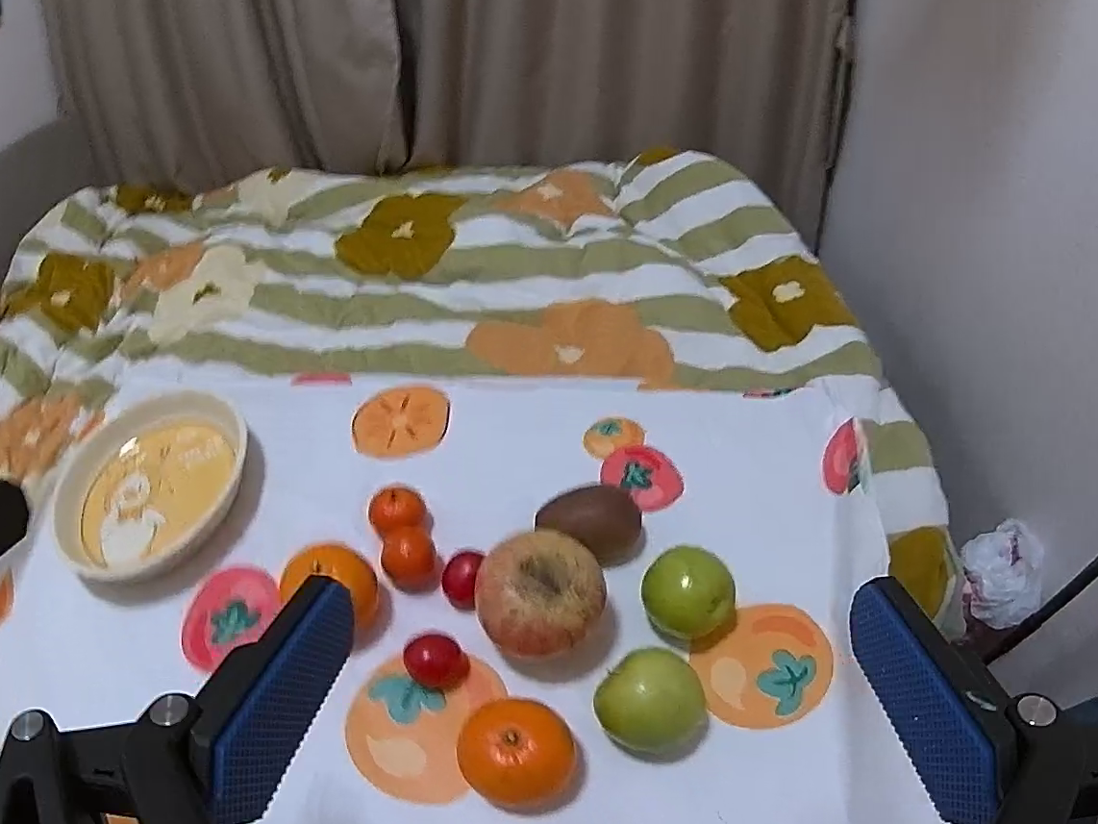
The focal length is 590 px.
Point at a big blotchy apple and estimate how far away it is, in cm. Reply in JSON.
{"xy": [539, 591], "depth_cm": 28.9}
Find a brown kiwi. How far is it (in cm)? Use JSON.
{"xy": [589, 522], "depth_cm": 35.6}
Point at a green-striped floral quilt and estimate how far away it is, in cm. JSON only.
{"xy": [443, 296], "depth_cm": 91.1}
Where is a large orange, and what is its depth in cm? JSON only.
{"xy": [515, 750], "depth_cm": 24.0}
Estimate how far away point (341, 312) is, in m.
0.888
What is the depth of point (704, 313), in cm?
85.3
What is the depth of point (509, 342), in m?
0.819
